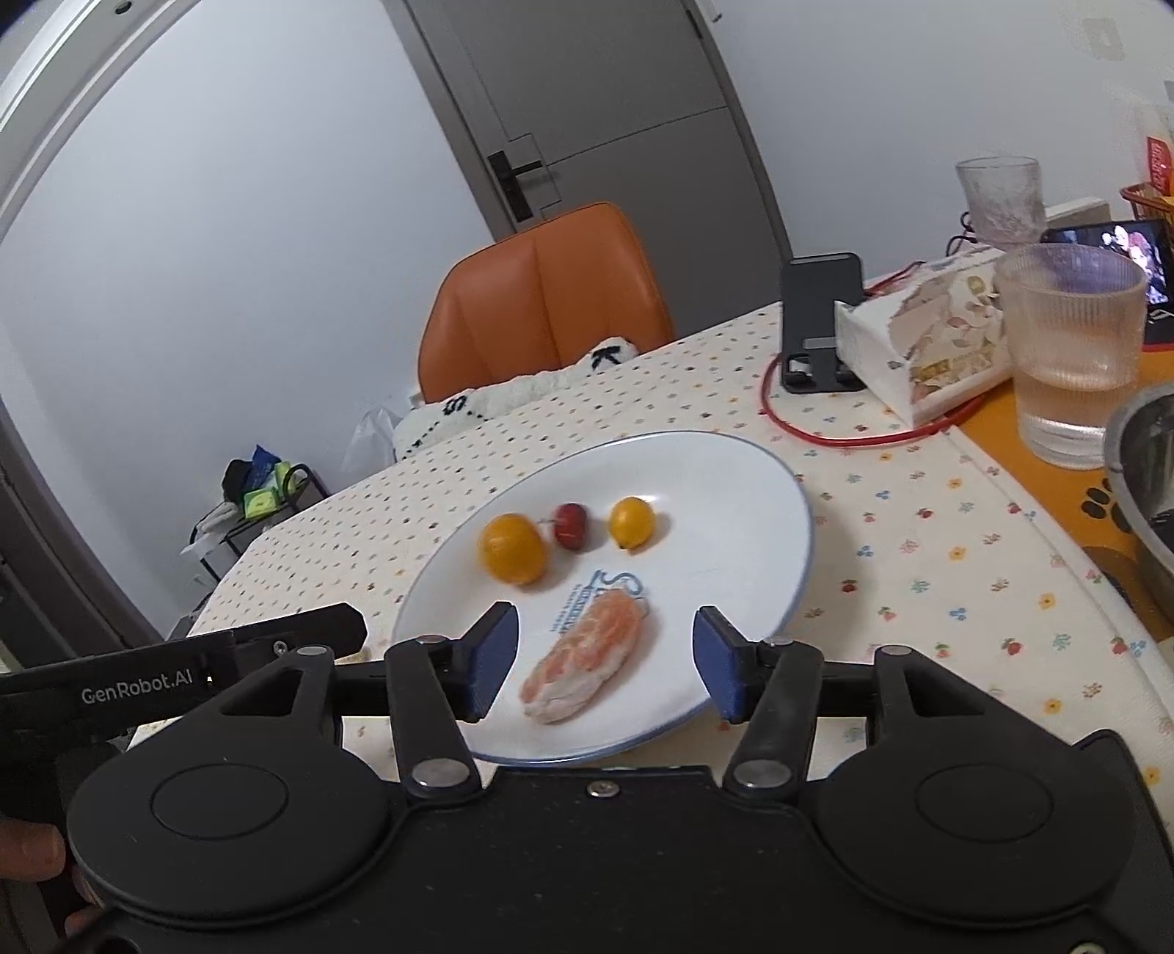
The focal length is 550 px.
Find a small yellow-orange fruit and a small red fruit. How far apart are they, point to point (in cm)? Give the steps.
Small yellow-orange fruit: at (631, 522), depth ≈ 28.5 cm
Small red fruit: at (570, 526), depth ≈ 30.2 cm
Difference in the image plane ≈ 3.3 cm
Depth difference = 30.2 - 28.5 = 1.7 cm
Straight-line distance = sqrt(difference in the image plane^2 + depth difference^2) = sqrt(3.3^2 + 1.7^2) = 3.7 cm
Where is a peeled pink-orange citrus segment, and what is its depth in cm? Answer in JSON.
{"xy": [582, 667], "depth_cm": 21.4}
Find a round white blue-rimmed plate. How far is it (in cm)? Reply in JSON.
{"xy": [740, 476], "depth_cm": 26.9}
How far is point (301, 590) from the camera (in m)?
0.433
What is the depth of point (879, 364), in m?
0.291
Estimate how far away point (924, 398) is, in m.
0.270
